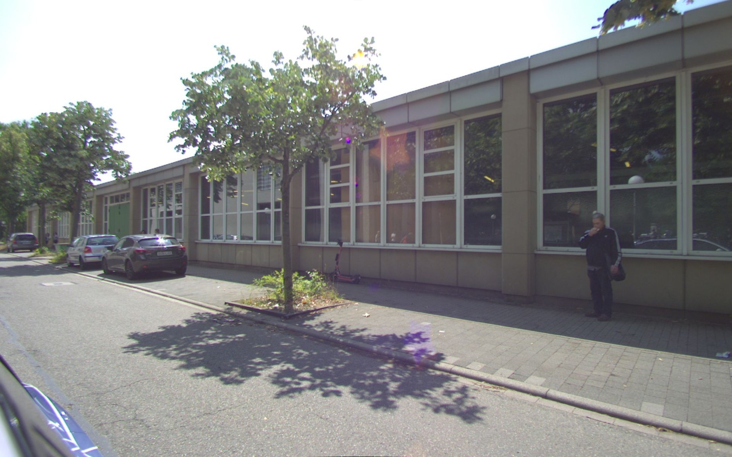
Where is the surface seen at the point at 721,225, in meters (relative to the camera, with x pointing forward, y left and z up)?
(6.97, -6.62, 0.03)

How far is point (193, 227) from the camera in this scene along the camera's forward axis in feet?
58.7

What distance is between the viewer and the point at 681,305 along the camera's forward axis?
6.26 meters

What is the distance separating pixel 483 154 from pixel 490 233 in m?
2.12

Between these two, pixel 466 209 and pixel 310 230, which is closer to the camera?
pixel 466 209

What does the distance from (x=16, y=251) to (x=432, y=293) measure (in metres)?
36.7

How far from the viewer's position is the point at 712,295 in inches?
236

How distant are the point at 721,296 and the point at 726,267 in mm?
443

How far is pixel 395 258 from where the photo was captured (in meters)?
10.1

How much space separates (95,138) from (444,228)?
20.1 m

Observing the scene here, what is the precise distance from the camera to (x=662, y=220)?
660 centimetres

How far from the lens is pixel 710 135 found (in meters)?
17.6

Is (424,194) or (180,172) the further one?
(180,172)

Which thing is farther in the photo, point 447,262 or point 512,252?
point 447,262

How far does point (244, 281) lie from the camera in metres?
12.2

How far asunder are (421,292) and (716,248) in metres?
5.78

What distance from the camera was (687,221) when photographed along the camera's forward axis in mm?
6338

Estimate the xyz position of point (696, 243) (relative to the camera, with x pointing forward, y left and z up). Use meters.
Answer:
(6.27, -5.54, -0.26)

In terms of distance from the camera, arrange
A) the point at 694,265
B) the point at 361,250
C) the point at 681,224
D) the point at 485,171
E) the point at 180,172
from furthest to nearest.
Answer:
the point at 180,172, the point at 485,171, the point at 361,250, the point at 681,224, the point at 694,265

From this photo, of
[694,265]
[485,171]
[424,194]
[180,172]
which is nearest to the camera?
[694,265]

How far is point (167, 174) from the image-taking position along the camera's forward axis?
19.4m

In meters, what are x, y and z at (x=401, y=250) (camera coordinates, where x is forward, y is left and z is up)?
(9.91, -1.07, -0.60)

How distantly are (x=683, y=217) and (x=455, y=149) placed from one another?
454cm
